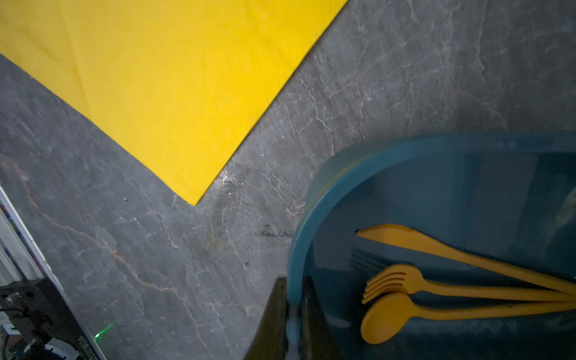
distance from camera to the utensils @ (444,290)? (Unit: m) 0.146 meters
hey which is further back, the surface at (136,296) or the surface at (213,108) the surface at (136,296)
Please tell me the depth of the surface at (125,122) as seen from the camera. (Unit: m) 0.154 meters
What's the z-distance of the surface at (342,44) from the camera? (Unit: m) 0.126 meters
